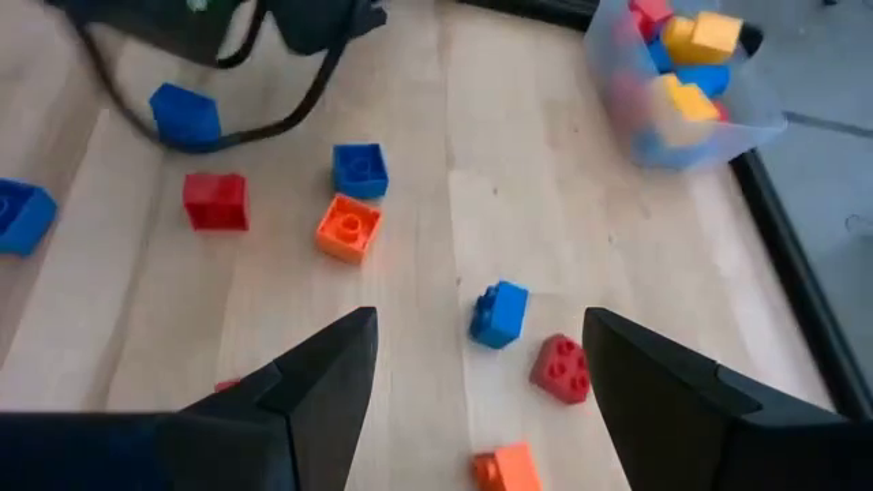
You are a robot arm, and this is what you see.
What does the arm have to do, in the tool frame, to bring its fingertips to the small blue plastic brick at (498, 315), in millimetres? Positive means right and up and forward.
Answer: 24, -73, 134
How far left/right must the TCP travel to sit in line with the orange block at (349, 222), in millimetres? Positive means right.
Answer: -66
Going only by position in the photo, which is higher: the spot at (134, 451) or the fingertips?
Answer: The fingertips.
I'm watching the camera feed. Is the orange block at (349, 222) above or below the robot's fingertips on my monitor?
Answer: Above.
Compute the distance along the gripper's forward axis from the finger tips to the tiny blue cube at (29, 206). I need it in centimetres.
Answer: 12.3
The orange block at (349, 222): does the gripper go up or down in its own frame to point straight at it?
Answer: down
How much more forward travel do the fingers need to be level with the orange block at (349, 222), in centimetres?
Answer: 16.8
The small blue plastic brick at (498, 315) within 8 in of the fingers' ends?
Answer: Yes.
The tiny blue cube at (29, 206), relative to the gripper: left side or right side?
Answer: left
